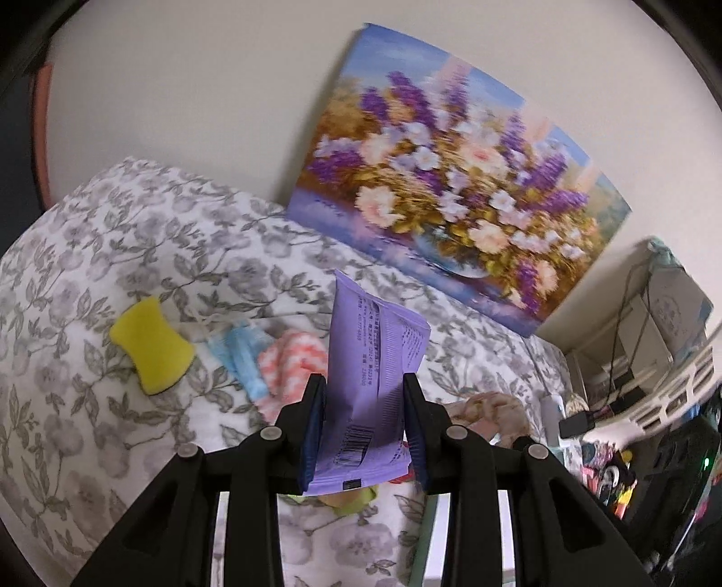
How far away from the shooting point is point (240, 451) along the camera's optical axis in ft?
0.222

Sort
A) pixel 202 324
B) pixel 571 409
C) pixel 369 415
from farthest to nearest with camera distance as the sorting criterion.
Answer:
pixel 571 409 > pixel 202 324 > pixel 369 415

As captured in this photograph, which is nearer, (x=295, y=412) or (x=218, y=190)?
(x=295, y=412)

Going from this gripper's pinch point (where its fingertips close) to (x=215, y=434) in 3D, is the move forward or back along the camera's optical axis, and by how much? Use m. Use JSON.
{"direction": "forward", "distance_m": 0.111}

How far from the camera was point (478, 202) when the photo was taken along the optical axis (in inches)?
16.43

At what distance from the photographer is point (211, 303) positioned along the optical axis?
331mm

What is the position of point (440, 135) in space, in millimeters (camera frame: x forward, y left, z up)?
(362, -128, 277)

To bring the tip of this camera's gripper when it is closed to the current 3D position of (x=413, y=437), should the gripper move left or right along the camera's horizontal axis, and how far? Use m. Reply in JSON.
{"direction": "right", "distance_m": 0.019}

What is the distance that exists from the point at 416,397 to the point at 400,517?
26.0 cm

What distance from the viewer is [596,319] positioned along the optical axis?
56.3cm

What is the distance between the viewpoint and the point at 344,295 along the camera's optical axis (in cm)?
12.2

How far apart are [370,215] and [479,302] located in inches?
11.09

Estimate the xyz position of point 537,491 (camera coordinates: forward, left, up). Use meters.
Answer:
(0.049, -0.046, -0.047)

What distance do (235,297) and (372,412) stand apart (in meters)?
0.310

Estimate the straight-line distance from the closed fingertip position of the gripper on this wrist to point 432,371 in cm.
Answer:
30.4

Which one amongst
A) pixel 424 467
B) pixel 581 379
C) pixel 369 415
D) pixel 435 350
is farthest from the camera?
pixel 581 379

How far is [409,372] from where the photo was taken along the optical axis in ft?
0.405

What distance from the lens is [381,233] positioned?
48.7 centimetres

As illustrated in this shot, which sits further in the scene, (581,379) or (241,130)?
(581,379)

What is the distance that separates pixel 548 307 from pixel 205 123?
32.94 inches

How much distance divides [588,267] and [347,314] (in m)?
0.585

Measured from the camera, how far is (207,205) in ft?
1.434

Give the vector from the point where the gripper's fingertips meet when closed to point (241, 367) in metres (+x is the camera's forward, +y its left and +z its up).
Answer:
(0.141, 0.126, -0.026)

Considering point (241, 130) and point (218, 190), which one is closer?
point (241, 130)

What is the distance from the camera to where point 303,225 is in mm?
498

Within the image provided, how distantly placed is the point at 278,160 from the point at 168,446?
505mm

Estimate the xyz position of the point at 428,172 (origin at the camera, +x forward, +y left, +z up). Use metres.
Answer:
(0.404, -0.113, 0.226)
